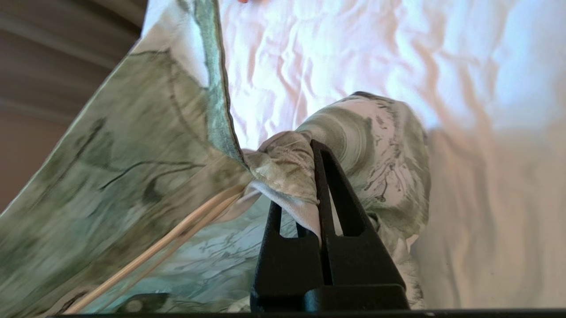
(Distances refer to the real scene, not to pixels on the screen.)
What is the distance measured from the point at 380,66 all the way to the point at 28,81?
1.359m

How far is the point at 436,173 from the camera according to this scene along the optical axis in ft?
1.087

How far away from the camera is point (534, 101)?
0.945 feet

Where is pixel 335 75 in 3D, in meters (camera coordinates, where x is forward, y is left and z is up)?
(0.432, -0.079, 0.130)

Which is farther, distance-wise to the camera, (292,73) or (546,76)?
(292,73)

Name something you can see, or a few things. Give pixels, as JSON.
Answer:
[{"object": "hanger rods", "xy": [176, 229]}]

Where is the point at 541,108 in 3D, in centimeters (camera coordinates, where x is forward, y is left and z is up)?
(28.4, -26.3, 5.3)

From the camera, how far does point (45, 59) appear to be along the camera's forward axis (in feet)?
3.729

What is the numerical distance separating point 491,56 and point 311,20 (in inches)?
10.71

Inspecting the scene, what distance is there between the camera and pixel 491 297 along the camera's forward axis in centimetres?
28.3

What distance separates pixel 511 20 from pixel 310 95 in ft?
0.855

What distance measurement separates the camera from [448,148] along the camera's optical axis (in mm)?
326

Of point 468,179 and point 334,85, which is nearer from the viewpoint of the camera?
point 468,179

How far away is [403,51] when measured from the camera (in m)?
0.374

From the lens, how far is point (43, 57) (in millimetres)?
1130

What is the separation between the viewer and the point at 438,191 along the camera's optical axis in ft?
1.075

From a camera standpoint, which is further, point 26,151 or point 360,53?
point 26,151

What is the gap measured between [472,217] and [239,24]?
1.702 ft
